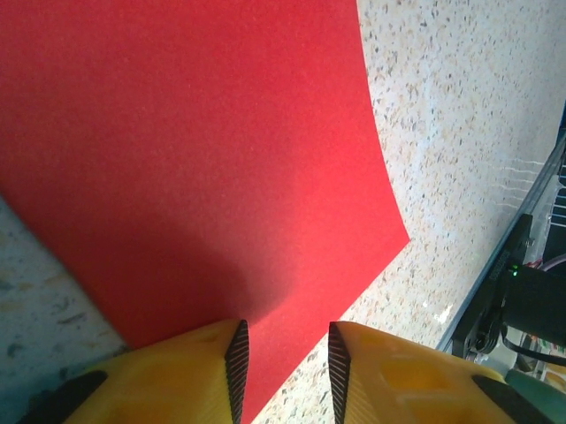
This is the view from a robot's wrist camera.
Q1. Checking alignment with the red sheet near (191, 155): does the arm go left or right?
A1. Left

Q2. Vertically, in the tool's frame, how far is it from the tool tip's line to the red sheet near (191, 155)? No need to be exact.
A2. Up by 5 centimetres

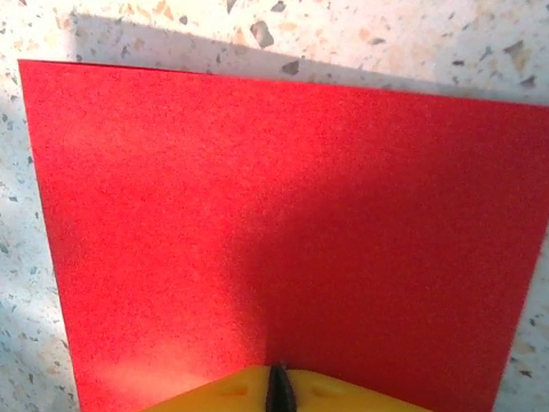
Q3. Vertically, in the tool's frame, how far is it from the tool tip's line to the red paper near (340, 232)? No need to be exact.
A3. Up by 4 centimetres

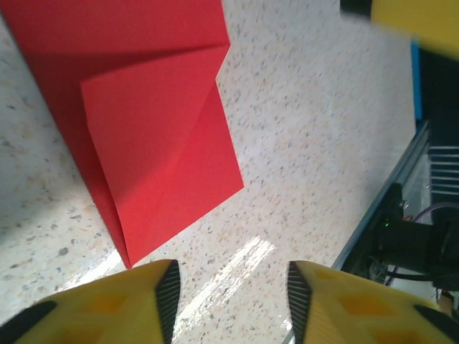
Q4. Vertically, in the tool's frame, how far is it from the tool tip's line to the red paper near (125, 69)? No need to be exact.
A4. Up by 6 centimetres

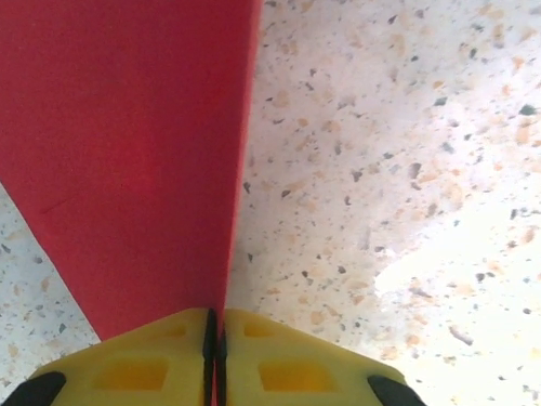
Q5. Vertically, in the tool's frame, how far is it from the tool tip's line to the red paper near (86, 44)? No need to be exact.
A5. Up by 6 centimetres

